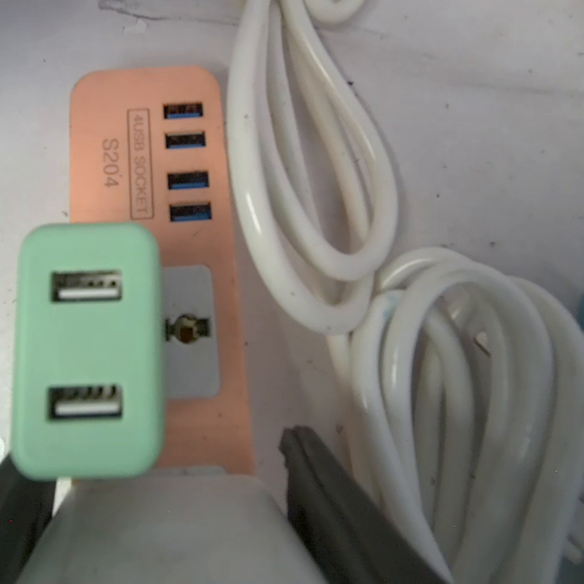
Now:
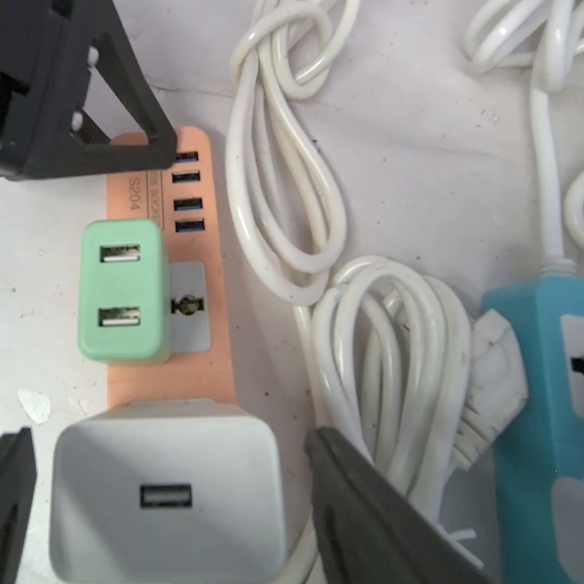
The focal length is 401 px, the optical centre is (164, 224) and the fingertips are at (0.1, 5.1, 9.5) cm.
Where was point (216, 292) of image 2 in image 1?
[228, 310]
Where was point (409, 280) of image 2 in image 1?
[497, 290]
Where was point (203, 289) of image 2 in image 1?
[210, 306]
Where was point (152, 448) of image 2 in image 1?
out of view
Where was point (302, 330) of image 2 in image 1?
[337, 362]
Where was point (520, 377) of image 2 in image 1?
out of view
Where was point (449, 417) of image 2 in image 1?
[562, 492]
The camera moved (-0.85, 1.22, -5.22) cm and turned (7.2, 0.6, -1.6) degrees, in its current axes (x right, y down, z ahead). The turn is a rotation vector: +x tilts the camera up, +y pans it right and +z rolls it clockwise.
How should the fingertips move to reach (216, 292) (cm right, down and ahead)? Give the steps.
In image 1: (228, 310)
Lens distortion: small
Corrected for the turn = (228, 310) rotated by (-7.2, -0.6, 1.6) degrees = (223, 366)
Shift in y = 366 − 292 = 74 px
Pixels from centre = 366 − 224 = 142 px
Depth = (focal length × move down − pixels from centre × move ahead) / shift = (401 × 1.22 − 142 × (-5.22)) / 74 = (489.22 − (-741.24)) / 74 = 1230.46 / 74 = 16.6 cm
Right of the camera ≈ 2.2 cm
Down from the camera ≈ 2.6 cm
From the fingertips = (right, down, depth) − fingertips = (2.2, 2.6, 16.6) − (0.1, 5.1, 9.5) = (2.1, -2.5, 7.1) cm
If I closed now, would that point be between the fingertips? no
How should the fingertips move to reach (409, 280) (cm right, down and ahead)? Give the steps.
In image 1: (497, 290)
Lens distortion: small
Corrected for the turn = (497, 290) rotated by (-7.2, -0.6, 1.6) degrees = (497, 352)
Shift in x = 497 − 409 = 88 px
Pixels from centre = 497 − 164 = 333 px
Depth = (focal length × move right − pixels from centre × move ahead) / shift = (401 × (-0.85) − 333 × (-5.22)) / 88 = (-340.85 − (-1738.26)) / 88 = 1397.41 / 88 = 15.9 cm
Right of the camera = (x − centre x) × depth / focal length = (409 − 164) × 15.9 / 401 = 9.7 cm
Down from the camera = (y − centre y) × depth / focal length = (280 − 224) × 15.9 / 401 = 2.2 cm
From the fingertips = (right, down, depth) − fingertips = (9.7, 2.2, 15.9) − (0.1, 5.1, 9.5) = (9.6, -2.9, 6.4) cm
If I closed now, would that point be between the fingertips? no
